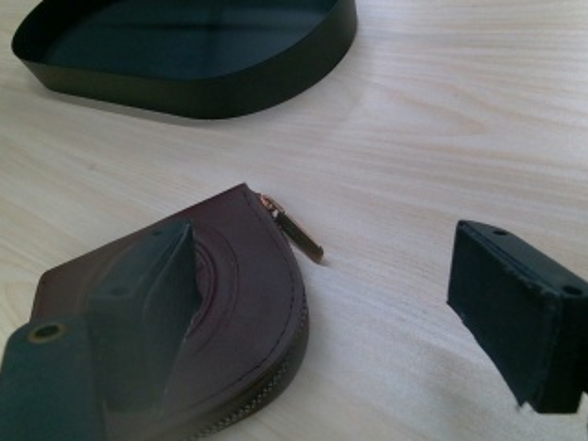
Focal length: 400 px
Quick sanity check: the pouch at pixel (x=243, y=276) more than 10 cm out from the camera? Yes
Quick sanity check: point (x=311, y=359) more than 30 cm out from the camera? No
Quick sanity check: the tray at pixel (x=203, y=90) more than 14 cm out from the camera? Yes
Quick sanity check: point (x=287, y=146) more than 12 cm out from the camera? Yes
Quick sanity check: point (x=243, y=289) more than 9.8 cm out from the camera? Yes
